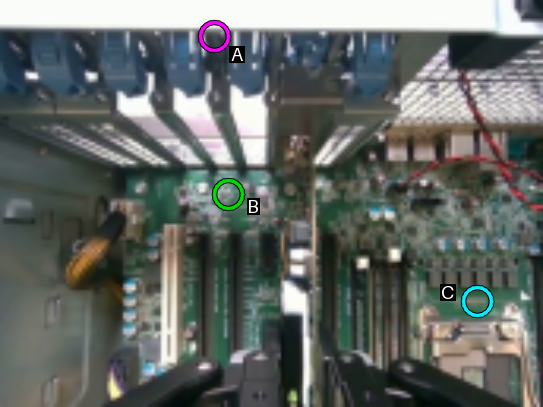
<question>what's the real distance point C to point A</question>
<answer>22.8 centimetres</answer>
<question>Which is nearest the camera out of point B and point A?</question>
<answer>point A</answer>
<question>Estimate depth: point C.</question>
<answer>22.3 centimetres</answer>
